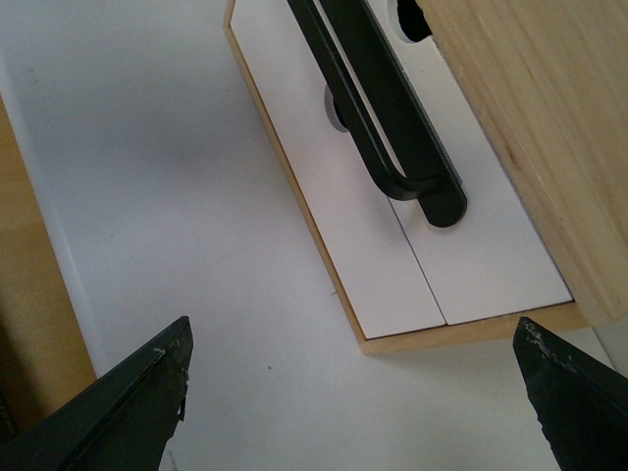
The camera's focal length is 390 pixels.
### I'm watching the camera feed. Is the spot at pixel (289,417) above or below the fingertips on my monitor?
The spot at pixel (289,417) appears below the fingertips in the 2D image.

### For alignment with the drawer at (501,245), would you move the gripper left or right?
Right, judging by the image.

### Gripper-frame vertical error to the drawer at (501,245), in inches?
Go 1.0 in down.

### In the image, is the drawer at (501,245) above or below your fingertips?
The drawer at (501,245) appears above the fingertips in the image.

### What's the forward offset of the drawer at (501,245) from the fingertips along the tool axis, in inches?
3.3 in more.

